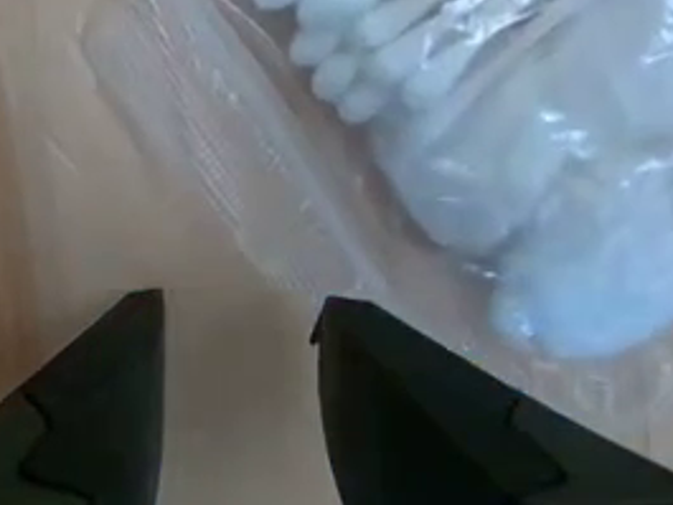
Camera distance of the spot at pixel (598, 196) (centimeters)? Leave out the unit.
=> 11.3
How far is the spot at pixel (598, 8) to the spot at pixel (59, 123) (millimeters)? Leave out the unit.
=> 70
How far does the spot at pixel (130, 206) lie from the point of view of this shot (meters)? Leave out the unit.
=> 0.096
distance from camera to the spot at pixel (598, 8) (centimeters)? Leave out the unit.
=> 11.1
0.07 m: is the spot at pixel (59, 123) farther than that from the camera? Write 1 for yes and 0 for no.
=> 1
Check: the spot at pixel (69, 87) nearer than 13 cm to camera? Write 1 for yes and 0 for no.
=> 1
